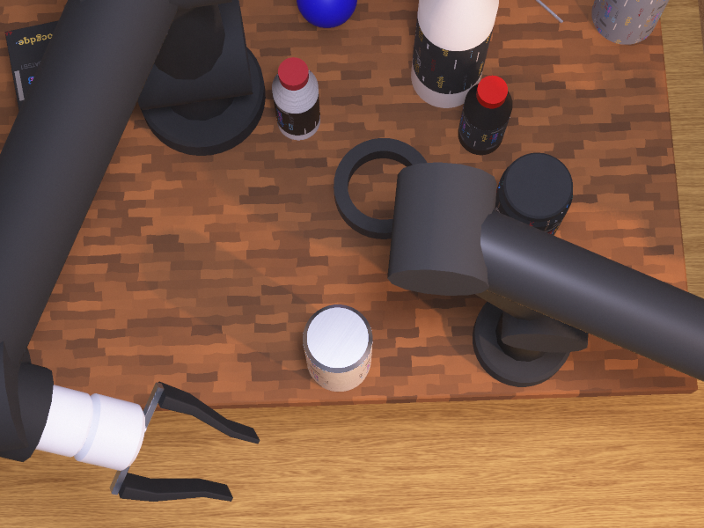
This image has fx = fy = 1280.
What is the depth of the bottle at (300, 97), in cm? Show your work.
Real size ≈ 4.4 cm
Edge pixels: (273, 100), (317, 96)
Size in the image = √((317 - 273)² + (100 - 96)²) = 44 px
Distance from the camera = focal length × real size / size in the image = 1280 × 4.4 / 44 = 128.0 cm
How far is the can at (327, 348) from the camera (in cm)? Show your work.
Real size ≈ 6.4 cm
Edge pixels: (304, 348), (371, 348)
Size in the image = 371 - 304 = 67 px
Distance from the camera = focal length × real size / size in the image = 1280 × 6.4 / 67 = 122.3 cm
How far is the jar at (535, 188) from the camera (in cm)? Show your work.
Real size ≈ 6.9 cm
Edge pixels: (503, 174), (570, 203)
Size in the image = √((570 - 503)² + (203 - 174)²) = 73 px
Distance from the camera = focal length × real size / size in the image = 1280 × 6.9 / 73 = 121.0 cm
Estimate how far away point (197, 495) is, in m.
1.12
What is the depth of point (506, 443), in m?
1.92
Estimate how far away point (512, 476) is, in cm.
191.0
